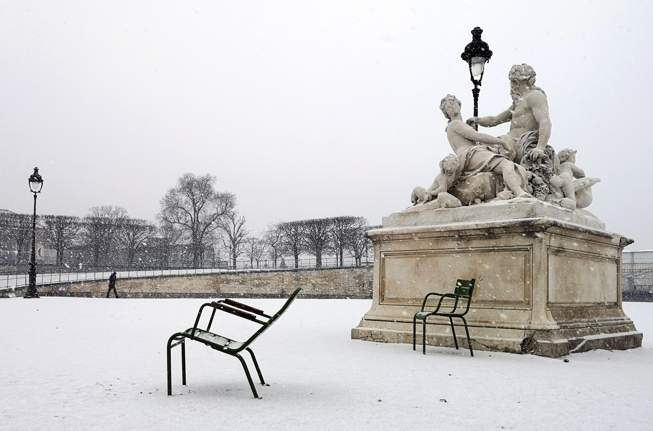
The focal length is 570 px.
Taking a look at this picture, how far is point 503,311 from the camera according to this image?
6.50m

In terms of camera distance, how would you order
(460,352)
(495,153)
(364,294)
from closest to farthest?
(460,352) < (495,153) < (364,294)

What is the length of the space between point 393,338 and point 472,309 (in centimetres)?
108

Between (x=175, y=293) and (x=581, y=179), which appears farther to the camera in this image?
(x=175, y=293)

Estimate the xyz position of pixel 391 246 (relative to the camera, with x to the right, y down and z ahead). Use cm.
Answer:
(89, 42, 769)

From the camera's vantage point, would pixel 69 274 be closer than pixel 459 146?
No

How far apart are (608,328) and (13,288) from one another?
26.5 metres

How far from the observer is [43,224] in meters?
52.5

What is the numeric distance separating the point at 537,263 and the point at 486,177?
4.79 feet

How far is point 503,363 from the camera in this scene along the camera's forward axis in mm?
5488

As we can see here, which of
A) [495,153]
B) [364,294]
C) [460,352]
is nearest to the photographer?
[460,352]

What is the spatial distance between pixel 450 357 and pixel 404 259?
1.89 meters

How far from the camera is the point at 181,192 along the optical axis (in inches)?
1876

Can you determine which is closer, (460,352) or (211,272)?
(460,352)

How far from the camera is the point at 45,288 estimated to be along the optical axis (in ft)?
94.6

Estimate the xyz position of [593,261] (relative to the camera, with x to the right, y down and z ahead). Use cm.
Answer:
(356, 62, 754)

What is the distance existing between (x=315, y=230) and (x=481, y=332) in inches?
1710

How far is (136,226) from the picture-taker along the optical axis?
5200 cm

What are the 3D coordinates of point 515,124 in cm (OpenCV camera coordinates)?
(274, -131, 818)

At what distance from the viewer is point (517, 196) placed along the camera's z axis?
6.89m

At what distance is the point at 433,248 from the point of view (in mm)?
7250

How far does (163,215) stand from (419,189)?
4199cm

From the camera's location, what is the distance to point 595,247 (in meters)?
7.56
